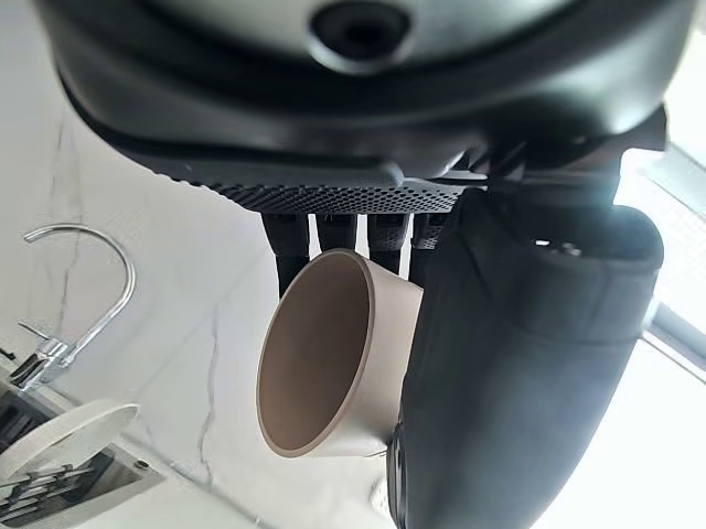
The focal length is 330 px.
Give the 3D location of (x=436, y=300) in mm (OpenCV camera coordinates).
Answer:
(13, 4, 65)

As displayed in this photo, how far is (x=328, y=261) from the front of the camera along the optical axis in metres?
0.13

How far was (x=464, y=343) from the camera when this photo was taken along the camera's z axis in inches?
2.39

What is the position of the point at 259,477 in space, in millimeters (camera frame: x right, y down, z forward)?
(-209, 384, 643)

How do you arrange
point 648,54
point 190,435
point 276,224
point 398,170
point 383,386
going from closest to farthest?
point 648,54 < point 398,170 < point 383,386 < point 276,224 < point 190,435

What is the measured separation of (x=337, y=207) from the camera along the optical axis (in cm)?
12.6

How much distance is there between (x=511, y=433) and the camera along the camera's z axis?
0.06 meters

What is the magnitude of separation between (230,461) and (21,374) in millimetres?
367

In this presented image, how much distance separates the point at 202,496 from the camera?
0.54 metres

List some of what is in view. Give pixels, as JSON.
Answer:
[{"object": "curved chrome tap", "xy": [130, 273]}, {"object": "tan cup", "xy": [330, 353]}]

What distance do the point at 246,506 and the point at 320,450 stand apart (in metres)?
0.65

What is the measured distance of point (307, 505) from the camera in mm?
647

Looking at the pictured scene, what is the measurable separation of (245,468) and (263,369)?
0.64 meters

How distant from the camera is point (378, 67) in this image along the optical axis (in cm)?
4.5

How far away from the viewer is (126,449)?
537mm

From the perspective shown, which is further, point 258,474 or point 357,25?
point 258,474

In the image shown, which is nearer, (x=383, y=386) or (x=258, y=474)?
(x=383, y=386)

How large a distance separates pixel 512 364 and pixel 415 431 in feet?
0.10
